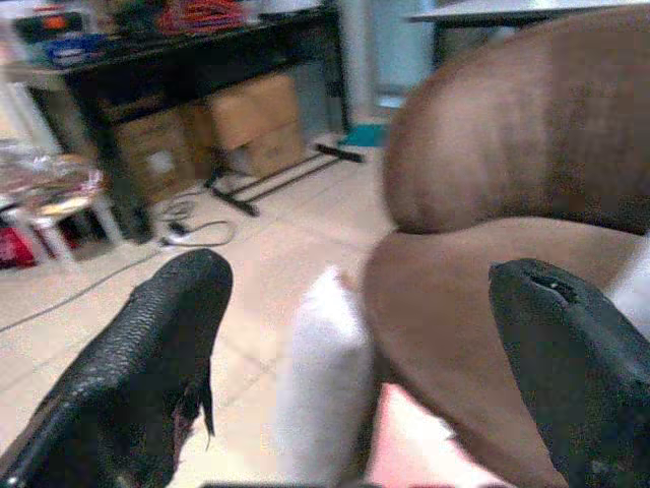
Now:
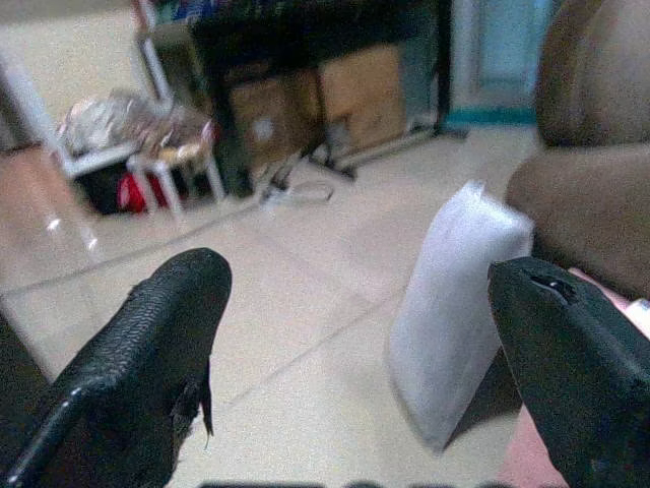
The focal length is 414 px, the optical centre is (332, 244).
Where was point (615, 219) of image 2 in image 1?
[431, 332]
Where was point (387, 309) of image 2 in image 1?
[279, 369]
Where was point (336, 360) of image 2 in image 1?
[229, 432]
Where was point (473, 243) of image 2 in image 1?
[324, 349]
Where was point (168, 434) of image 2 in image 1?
on the gripper
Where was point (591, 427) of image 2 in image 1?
on the gripper
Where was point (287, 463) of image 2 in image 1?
out of view
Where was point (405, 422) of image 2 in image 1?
out of view
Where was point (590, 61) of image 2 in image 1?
[422, 162]
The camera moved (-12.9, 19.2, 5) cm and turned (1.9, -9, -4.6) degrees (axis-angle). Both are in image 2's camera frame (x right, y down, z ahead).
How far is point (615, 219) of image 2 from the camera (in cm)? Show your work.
In image 1: (431, 332)
Lens distortion: small
Corrected for the turn = (431, 332) rotated by (-1.9, 9, 4.6) degrees = (496, 362)
Disparity in y = 362 - 219 = 143 px
Pixels from centre = 362 - 244 = 118 px
Depth = (focal length * move down - pixels from centre * move ahead) / disparity = (414 * 19.2 - 118 * 5) / 143 = (7948.8 - 590) / 143 = 7358.8 / 143 = 51.5 cm
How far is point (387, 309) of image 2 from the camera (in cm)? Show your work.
In image 1: (279, 369)
Lens distortion: small
Corrected for the turn = (279, 369) rotated by (-1.9, 9, 4.6) degrees = (334, 381)
Disparity in y = 381 - 309 = 72 px
Pixels from centre = 381 - 244 = 137 px
Depth = (focal length * move down - pixels from centre * move ahead) / disparity = (414 * 19.2 - 137 * 5) / 72 = (7948.8 - 685) / 72 = 7263.8 / 72 = 100.9 cm
